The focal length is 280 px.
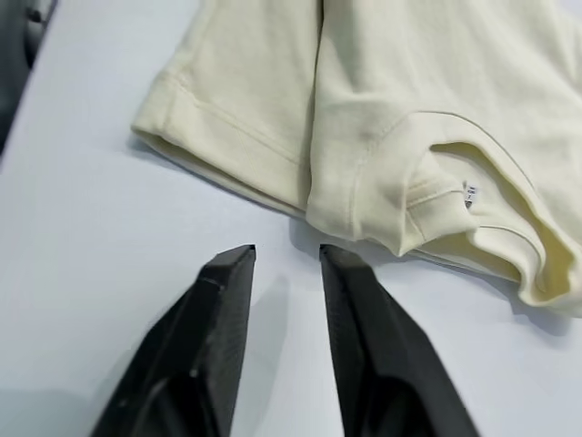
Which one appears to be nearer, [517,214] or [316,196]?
[316,196]

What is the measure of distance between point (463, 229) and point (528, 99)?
14.8 cm

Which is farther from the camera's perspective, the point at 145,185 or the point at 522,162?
the point at 522,162

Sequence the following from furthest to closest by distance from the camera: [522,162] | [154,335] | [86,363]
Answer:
1. [522,162]
2. [86,363]
3. [154,335]

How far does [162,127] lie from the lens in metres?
0.110

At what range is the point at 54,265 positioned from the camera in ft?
0.326

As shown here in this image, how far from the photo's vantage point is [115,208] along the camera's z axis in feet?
0.358

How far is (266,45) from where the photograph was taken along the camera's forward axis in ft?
0.430

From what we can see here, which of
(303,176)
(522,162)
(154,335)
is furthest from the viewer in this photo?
(522,162)

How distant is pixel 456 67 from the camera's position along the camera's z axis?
17.4 centimetres

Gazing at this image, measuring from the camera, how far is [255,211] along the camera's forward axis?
0.418 feet

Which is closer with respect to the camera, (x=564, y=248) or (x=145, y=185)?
(x=145, y=185)

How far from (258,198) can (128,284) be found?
6.3 cm

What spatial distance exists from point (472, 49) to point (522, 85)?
49 millimetres

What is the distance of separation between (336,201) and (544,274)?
165mm

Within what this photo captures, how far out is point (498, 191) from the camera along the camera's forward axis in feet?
0.570

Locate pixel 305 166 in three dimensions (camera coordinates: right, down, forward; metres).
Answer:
(0.007, -0.032, 0.135)

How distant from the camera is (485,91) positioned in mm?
181

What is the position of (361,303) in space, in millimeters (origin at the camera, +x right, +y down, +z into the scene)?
(17, 16, 64)

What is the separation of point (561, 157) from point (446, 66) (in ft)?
0.372

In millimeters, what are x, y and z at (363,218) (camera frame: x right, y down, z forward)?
(31, -6, 117)

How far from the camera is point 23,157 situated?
0.101 metres

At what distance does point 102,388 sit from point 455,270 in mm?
183
